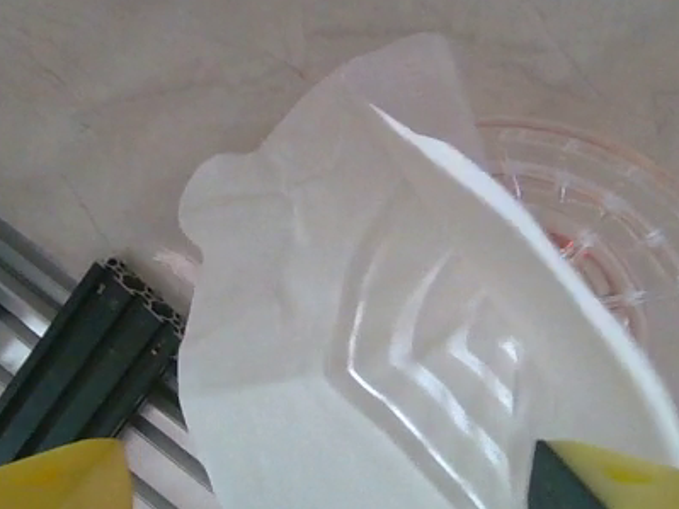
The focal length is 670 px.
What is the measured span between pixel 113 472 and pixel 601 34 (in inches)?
10.31

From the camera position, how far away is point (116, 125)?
13.17 inches

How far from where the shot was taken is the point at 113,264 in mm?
337

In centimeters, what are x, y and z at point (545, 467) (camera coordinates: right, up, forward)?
(2.7, -2.8, 9.0)

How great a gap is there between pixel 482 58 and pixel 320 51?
7.3 cm

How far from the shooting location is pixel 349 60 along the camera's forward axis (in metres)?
0.301

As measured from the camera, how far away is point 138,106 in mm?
330

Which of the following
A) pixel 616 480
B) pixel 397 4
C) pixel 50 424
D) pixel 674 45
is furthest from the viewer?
pixel 50 424

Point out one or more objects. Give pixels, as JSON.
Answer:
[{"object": "clear dripper", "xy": [669, 271]}, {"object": "filter", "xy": [363, 373]}]

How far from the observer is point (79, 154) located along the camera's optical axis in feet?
1.120

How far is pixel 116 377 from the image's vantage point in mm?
330

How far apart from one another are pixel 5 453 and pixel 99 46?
0.217 metres

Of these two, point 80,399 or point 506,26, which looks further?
point 80,399

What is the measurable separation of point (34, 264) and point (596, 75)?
0.293 meters

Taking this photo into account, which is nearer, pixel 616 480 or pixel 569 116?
pixel 616 480

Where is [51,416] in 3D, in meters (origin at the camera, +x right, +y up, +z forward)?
(-0.147, -0.082, 0.340)

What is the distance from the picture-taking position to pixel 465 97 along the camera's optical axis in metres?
0.286

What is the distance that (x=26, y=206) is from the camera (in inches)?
13.90
